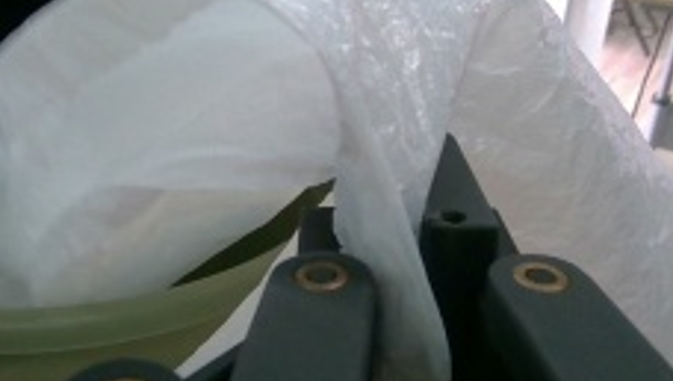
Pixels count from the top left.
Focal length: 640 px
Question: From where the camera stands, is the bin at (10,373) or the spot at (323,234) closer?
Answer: The spot at (323,234).

